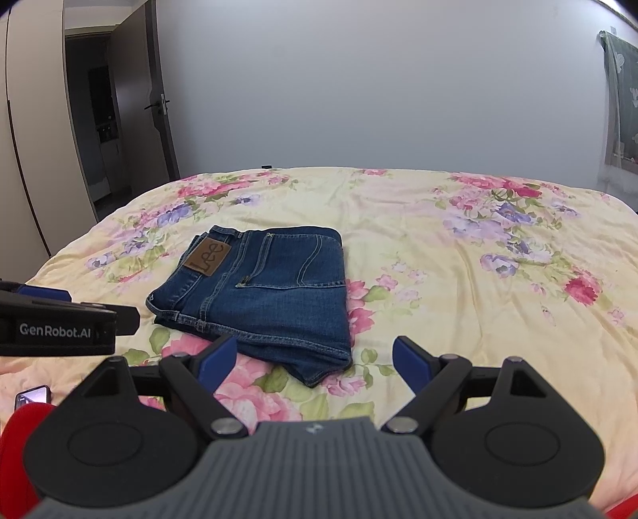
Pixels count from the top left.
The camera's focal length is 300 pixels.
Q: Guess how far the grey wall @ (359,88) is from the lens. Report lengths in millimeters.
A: 1602 mm
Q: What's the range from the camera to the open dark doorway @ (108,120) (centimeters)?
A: 314.2 cm
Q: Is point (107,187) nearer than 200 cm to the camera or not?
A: No
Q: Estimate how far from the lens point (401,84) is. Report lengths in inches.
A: 59.4 in
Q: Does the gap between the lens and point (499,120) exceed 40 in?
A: Yes
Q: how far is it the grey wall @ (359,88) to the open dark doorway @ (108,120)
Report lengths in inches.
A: 148.3 in
